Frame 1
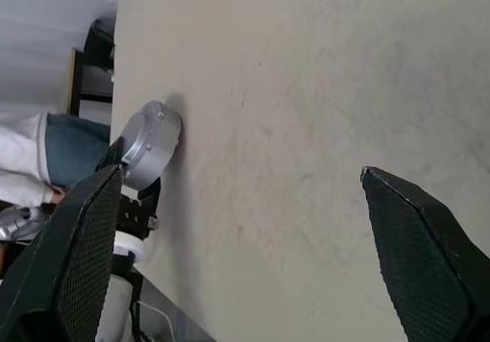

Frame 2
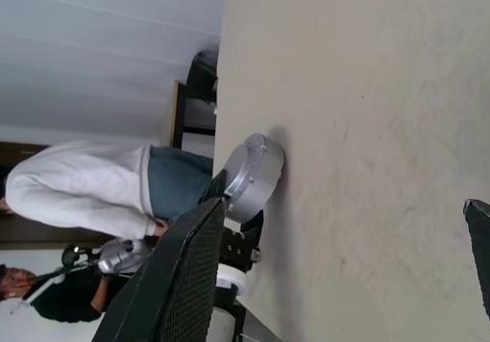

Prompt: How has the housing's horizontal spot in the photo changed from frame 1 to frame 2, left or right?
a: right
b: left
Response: a: right

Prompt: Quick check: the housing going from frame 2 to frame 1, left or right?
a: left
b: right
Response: a: left

